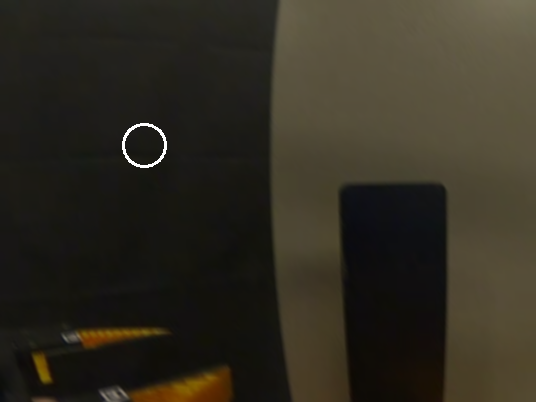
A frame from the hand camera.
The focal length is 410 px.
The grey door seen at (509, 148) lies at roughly 4.6 inches from the camera.
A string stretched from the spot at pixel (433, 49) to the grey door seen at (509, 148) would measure 1.9 inches.
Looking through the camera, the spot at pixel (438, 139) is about 4.8 inches away.
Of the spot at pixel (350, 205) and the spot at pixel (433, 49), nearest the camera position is the spot at pixel (350, 205).
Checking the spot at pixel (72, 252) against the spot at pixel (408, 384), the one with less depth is the spot at pixel (408, 384).
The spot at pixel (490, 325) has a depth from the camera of 4.6 inches.
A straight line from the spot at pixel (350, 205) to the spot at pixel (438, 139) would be 1.9 inches long.
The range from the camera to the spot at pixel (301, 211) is 5.1 inches.
